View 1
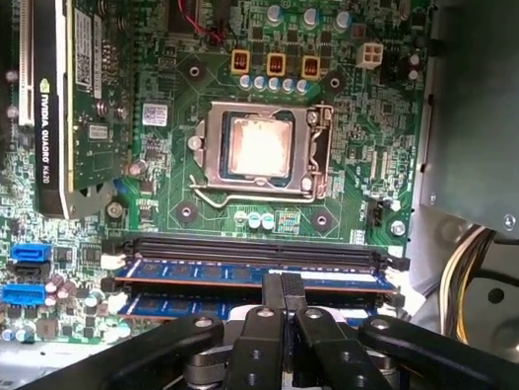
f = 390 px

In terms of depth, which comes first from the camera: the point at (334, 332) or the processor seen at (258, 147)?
The point at (334, 332)
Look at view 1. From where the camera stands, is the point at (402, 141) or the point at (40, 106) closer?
The point at (40, 106)
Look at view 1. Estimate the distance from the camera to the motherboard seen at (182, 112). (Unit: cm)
20.7 cm
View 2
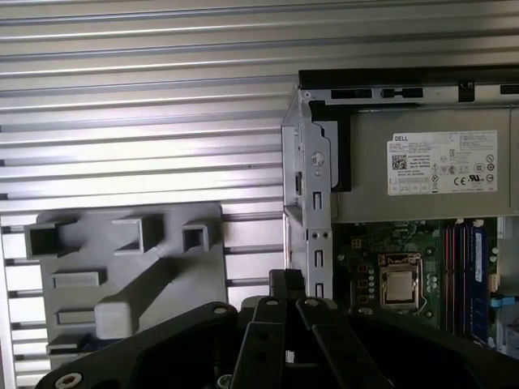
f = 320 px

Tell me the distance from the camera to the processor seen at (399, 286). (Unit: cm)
36.8 cm
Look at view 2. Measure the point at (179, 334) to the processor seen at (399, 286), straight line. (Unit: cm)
33.4 cm
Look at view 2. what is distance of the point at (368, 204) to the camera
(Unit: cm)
22.3 cm
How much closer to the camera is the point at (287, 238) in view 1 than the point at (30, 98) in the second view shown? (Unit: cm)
15.3 cm
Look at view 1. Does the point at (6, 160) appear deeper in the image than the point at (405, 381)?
Yes
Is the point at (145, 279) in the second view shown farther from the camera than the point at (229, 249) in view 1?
Yes
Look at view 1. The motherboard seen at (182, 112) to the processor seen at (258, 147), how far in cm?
4.4 cm
